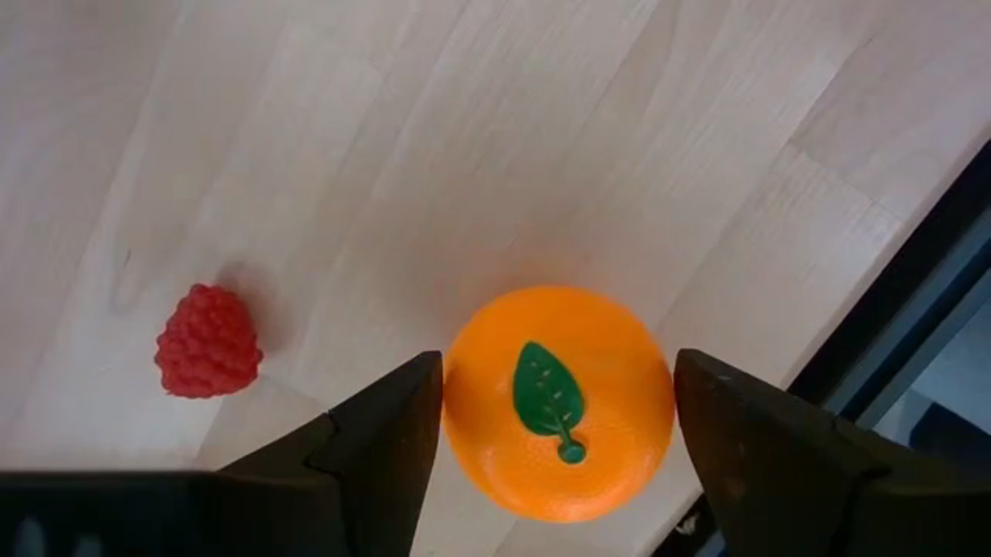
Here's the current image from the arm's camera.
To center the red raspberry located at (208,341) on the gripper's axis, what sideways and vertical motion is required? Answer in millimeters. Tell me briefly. Needs 77 mm left and 4 mm up to point at the red raspberry located at (208,341).
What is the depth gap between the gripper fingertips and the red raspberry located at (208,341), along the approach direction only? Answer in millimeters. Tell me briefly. 6 mm ahead.
